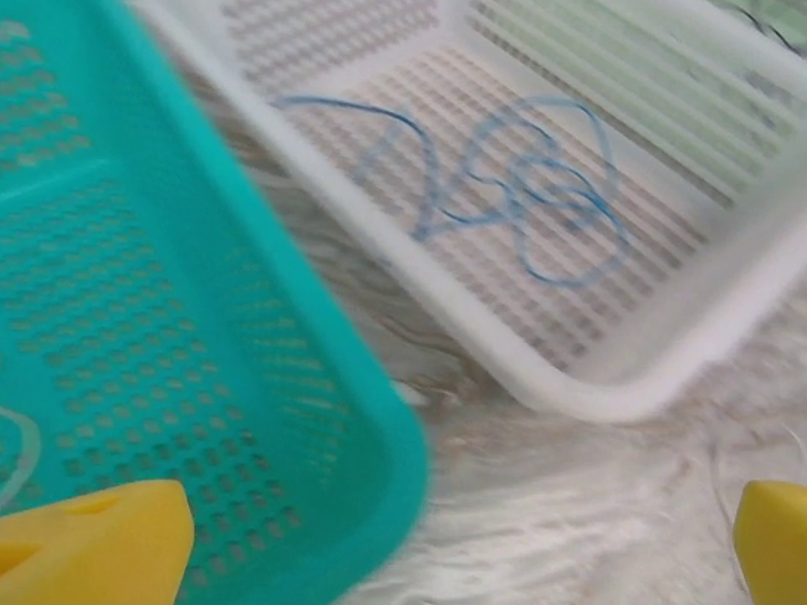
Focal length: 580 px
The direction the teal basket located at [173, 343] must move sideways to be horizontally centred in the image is right.
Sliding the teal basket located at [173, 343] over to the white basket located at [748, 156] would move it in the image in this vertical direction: up.
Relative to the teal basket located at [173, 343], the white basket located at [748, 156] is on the right in the image.
